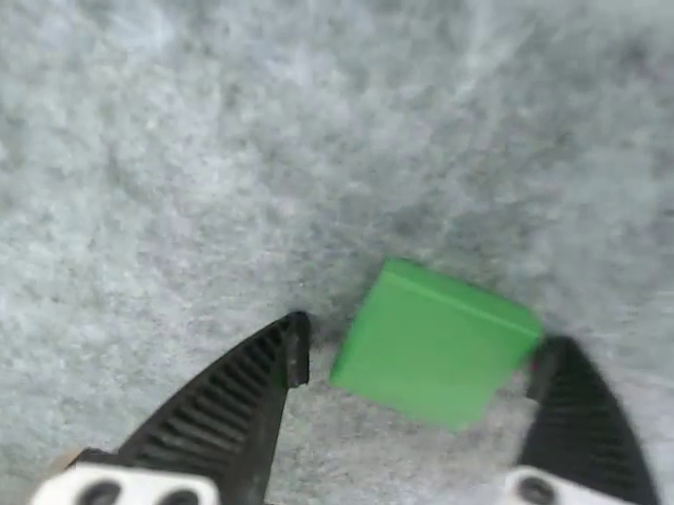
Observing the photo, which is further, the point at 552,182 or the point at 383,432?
the point at 383,432

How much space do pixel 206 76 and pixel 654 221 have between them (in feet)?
0.289

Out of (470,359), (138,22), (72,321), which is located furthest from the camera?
(72,321)

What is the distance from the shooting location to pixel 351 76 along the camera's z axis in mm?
83

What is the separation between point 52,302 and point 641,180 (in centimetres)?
13.4

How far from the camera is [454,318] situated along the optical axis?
3.84 inches

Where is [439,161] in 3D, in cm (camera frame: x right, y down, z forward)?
(2.0, -1.6, 9.0)

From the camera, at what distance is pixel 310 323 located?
0.376 ft

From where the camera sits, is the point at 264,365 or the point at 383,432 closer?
the point at 264,365

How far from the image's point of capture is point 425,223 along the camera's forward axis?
0.097 m

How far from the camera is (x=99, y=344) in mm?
127

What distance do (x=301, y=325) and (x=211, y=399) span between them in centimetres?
2.7

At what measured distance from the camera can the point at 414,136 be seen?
0.088m

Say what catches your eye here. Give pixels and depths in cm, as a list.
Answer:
- green square (432,341): 10.2 cm

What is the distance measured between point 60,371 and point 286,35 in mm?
113

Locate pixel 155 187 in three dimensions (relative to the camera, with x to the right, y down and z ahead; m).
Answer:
(-0.037, -0.012, 0.100)

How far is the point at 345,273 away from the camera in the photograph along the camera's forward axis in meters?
0.105

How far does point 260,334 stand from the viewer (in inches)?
4.28
